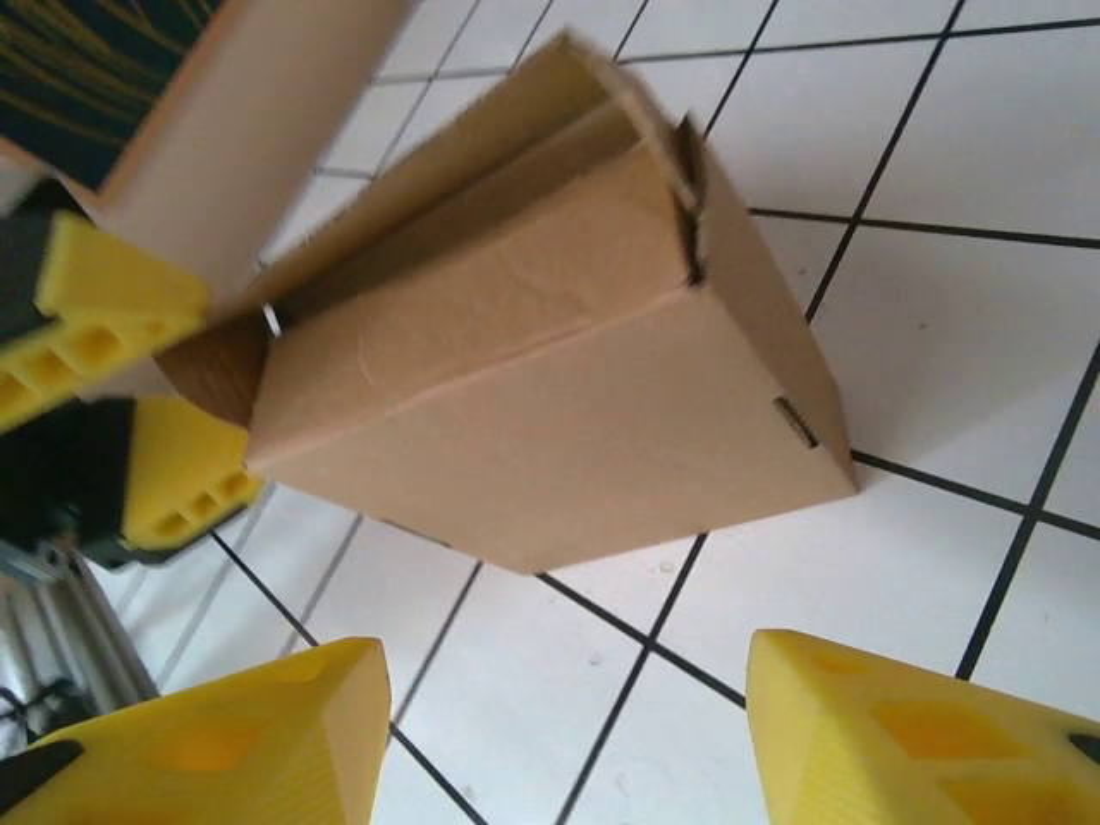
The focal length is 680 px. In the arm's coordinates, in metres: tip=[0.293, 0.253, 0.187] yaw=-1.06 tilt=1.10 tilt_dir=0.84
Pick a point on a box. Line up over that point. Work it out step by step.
Box: pixel (543, 360)
Going straight down, the gripper lands at: (857, 756)
Error right in the image ≈ -0.022 m
Error up in the image ≈ 0.078 m
Image right, in the arm's axes = (cos(yaw), sin(yaw)) = (cos(-1.06), sin(-1.06)) = (0.489, -0.872)
Image up, in the arm's axes = (-sin(yaw), cos(yaw)) = (0.872, 0.489)
Move = error right × image right + error up × image up = -0.022 × (0.489, -0.872) + 0.078 × (0.872, 0.489) = (0.057, 0.057) m
Target = tip + move = (0.293, 0.253) + (0.057, 0.057) = (0.350, 0.310) m
Distance to move = √(0.057² + 0.057²) = 0.081 m
Lined up before moving (within 0.02 m)? 0.081 ≥ 0.02, so no
